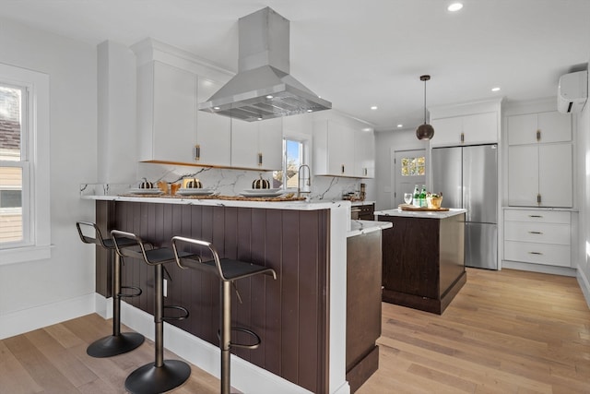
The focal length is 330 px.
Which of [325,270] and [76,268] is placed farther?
[76,268]

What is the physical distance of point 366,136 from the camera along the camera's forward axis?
657cm

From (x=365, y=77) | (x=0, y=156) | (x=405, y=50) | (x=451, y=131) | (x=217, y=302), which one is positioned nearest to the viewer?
(x=217, y=302)

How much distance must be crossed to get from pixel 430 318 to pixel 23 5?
410 cm

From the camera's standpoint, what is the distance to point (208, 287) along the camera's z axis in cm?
214

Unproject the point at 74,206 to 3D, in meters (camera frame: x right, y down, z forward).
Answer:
(-2.00, 0.08, 3.01)

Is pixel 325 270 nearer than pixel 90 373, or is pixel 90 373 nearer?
pixel 325 270

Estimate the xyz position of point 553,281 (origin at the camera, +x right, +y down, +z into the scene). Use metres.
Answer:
(3.33, 1.09, 4.28)

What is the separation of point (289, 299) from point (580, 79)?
4066 millimetres

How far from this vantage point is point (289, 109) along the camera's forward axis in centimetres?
298

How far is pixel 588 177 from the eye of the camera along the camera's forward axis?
347 cm

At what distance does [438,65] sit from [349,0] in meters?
1.67

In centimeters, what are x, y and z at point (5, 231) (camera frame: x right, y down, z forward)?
(-233, 28, 268)

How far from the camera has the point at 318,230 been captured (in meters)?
1.60

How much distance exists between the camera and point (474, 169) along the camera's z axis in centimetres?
507

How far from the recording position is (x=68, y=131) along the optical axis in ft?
9.71

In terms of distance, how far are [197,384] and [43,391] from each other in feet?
2.87

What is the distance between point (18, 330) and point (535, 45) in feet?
16.7

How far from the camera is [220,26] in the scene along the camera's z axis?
274cm

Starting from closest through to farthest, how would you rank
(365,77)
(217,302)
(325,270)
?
(325,270), (217,302), (365,77)

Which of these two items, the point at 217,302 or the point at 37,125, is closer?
the point at 217,302

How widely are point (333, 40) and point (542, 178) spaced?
13.0 ft

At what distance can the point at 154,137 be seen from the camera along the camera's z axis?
3105 mm
